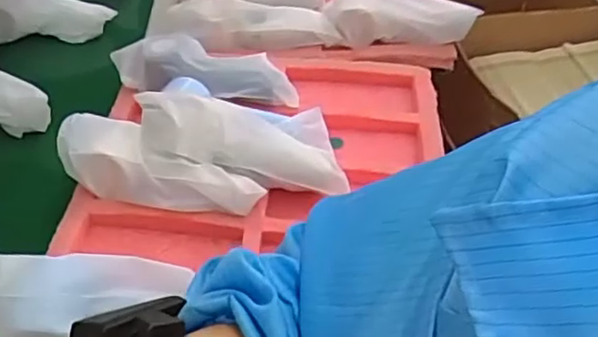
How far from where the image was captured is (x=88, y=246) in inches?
21.50

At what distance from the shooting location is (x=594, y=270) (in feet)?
0.703

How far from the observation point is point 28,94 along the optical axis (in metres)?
0.640

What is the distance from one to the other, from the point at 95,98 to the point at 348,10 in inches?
14.59

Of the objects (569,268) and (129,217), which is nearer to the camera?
(569,268)

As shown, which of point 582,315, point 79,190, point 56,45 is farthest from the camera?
point 56,45

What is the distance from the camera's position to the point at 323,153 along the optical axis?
572mm

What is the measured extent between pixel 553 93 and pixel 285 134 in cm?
86.5

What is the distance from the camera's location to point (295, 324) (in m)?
0.360

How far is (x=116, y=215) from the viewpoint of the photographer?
54.6 centimetres

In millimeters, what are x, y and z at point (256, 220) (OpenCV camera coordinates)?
(-38, 45, 544)

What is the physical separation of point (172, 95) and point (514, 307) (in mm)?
379

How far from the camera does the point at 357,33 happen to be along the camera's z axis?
2.529 feet

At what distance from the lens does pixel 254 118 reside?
1.870 feet

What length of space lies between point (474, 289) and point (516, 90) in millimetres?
1085

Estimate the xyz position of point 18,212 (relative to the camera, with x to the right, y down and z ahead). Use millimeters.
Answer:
(-317, 50, 680)

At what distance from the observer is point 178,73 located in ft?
2.140

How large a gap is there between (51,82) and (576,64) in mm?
981

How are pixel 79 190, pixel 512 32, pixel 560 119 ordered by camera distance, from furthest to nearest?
pixel 512 32
pixel 79 190
pixel 560 119

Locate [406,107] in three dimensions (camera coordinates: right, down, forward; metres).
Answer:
(0.114, -0.066, 0.722)

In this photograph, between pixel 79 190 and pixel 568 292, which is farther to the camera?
pixel 79 190

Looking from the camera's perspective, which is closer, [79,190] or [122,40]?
[79,190]

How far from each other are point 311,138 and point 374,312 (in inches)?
11.32
